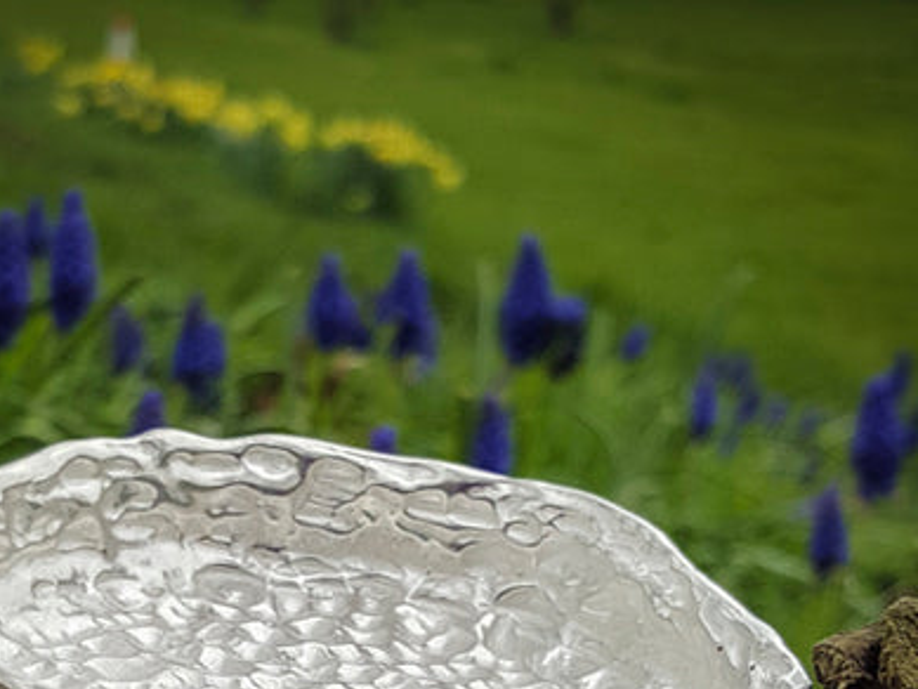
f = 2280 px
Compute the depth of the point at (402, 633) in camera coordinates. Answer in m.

Approx. 0.38 metres.

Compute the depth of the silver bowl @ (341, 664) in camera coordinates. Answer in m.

Approx. 0.37 metres.

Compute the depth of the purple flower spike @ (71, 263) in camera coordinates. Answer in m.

Approx. 0.55 metres.

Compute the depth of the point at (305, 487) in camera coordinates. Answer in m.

Approx. 0.41 metres.

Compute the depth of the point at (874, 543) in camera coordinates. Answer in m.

Approx. 0.70 metres.

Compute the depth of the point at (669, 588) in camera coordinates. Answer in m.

Approx. 0.38 metres.

